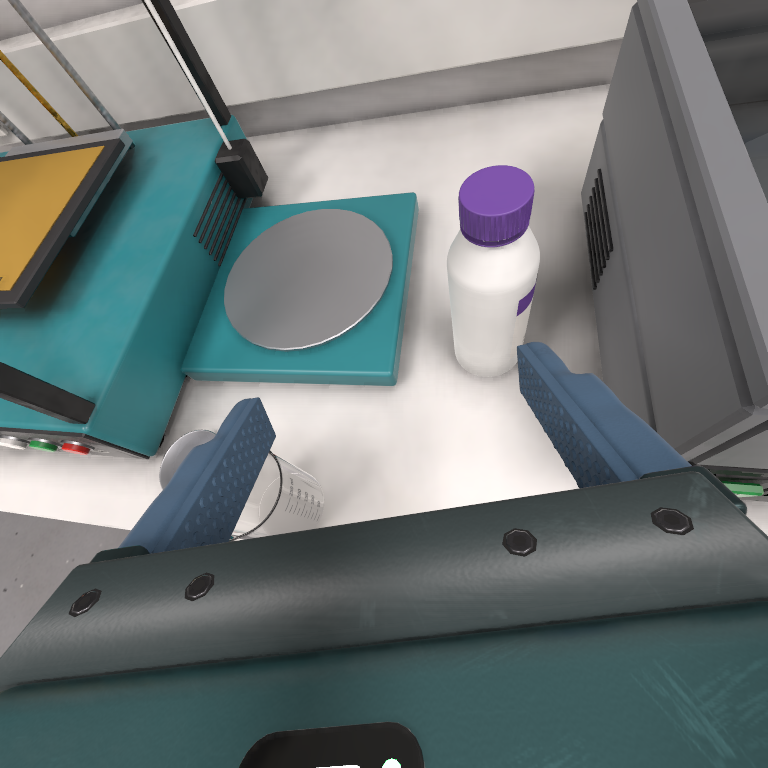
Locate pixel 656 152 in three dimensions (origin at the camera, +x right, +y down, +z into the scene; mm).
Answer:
(175, -149, 247)

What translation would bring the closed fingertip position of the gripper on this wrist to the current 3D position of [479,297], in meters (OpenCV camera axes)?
(0.066, -0.066, 0.121)

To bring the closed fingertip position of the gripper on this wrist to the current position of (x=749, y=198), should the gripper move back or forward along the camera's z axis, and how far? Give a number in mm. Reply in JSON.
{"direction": "forward", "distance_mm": 27}

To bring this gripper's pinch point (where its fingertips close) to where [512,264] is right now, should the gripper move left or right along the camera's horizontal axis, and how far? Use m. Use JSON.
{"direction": "right", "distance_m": 0.083}

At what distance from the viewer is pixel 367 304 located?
412 mm

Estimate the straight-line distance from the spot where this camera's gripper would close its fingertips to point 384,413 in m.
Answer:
0.241

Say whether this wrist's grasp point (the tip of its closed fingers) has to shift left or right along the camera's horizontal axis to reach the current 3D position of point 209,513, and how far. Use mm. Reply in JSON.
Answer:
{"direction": "left", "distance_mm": 50}

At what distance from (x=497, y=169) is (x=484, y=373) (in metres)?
0.187

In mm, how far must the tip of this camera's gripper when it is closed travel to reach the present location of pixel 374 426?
239

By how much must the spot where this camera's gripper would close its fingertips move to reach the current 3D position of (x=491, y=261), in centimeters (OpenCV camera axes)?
(6.9, -8.4, 9.9)

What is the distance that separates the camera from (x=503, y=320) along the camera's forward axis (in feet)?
0.971

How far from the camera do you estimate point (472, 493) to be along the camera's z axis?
341mm

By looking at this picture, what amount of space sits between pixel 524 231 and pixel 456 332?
11.6 centimetres

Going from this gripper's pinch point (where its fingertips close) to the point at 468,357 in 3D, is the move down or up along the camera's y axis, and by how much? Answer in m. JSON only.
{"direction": "up", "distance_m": 0.029}

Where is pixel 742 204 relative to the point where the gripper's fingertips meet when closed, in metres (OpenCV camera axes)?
(0.166, -0.088, 0.027)

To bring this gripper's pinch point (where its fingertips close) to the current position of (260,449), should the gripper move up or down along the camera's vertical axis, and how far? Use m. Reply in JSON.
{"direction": "down", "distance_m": 0.021}

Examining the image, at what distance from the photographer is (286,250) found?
1.560 feet

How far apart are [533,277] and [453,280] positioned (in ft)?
0.182

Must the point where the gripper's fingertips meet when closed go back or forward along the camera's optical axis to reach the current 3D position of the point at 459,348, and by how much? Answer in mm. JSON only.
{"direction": "forward", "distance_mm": 211}

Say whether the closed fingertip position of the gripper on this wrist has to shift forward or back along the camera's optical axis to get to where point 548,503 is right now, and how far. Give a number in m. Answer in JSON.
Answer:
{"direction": "back", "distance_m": 0.092}
